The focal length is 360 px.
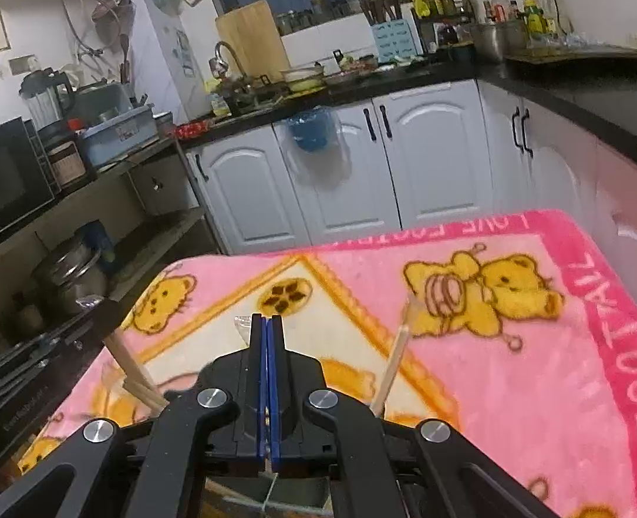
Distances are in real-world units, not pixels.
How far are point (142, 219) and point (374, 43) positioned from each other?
1.473m

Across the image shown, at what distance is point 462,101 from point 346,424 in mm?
1352

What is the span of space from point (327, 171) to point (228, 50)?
0.813 metres

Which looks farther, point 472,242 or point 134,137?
point 134,137

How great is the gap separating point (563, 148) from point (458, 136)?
0.699 metres

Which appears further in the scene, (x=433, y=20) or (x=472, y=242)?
(x=433, y=20)

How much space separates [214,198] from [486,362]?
4.769 feet

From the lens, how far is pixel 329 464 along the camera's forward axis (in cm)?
7.1

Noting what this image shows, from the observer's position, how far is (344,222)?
155.7 cm

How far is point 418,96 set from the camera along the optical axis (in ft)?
3.905

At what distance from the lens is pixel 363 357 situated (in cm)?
40.4

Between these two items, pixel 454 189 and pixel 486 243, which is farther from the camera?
pixel 454 189

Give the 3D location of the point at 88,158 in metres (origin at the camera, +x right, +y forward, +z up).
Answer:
(-0.762, 0.993, 0.334)

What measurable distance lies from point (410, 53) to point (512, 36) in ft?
2.050

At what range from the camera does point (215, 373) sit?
0.096 m

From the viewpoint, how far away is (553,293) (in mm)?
368

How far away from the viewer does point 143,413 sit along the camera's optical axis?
39.4cm

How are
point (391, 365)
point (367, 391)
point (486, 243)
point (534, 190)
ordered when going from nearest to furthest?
point (391, 365)
point (367, 391)
point (486, 243)
point (534, 190)

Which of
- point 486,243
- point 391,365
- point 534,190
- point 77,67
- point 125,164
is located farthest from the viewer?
point 77,67

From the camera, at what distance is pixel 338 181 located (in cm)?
144.2

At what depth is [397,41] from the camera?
1.506 m

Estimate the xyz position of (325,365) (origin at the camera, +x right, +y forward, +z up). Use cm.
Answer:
(1.0, 40.8, -12.4)

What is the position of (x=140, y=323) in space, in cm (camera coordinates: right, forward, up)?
(-31.5, 58.3, -12.0)
